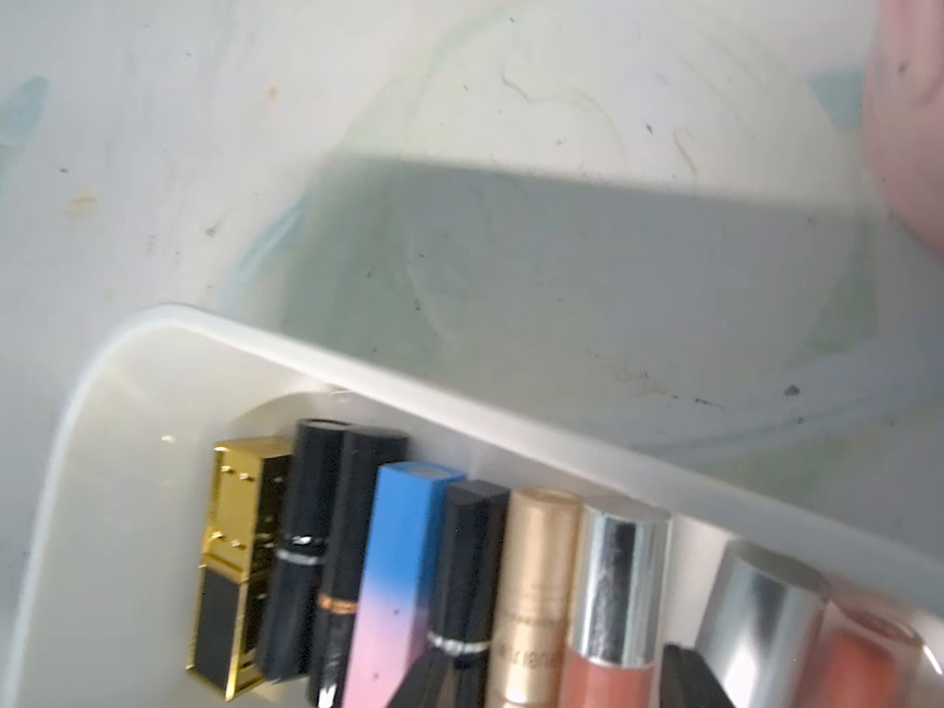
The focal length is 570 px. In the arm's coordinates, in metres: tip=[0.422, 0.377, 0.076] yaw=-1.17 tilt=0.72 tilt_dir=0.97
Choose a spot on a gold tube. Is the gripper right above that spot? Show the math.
Gold tube: at (536, 617)
Going straight down, the gripper lands at: (627, 602)
Offset right in the image: about -0.024 m
Offset up in the image: about -0.006 m
Image right, in the arm's axes = (cos(yaw), sin(yaw)) = (cos(-1.17), sin(-1.17)) = (0.390, -0.921)
Image up, in the arm's axes = (-sin(yaw), cos(yaw)) = (0.921, 0.390)
Move = offset right * image right + offset up * image up = -0.024 * (0.390, -0.921) + (-0.006) * (0.921, 0.390) = (-0.015, 0.020) m
Target = tip + move = (0.422, 0.377) + (-0.015, 0.020) = (0.407, 0.397) m
Length of the move = sqrt((-0.015)^2 + 0.020^2) = 0.025 m
Lined up (within 0.02 m)? 0.025 >= 0.02, so no
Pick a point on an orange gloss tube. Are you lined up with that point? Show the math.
Orange gloss tube: at (607, 668)
Going straight down, the gripper lands at: (627, 602)
Offset right in the image: about -0.005 m
Offset up in the image: about -0.014 m
Image right, in the arm's axes = (cos(yaw), sin(yaw)) = (cos(-1.17), sin(-1.17)) = (0.390, -0.921)
Image up, in the arm's axes = (-sin(yaw), cos(yaw)) = (0.921, 0.390)
Move = offset right * image right + offset up * image up = -0.005 * (0.390, -0.921) + (-0.014) * (0.921, 0.390) = (-0.015, -0.001) m
Target = tip + move = (0.422, 0.377) + (-0.015, -0.001) = (0.407, 0.376) m
Length of the move = sqrt((-0.015)^2 + (-0.001)^2) = 0.015 m
Lined up (within 0.02 m)? 0.015 < 0.02, so yes
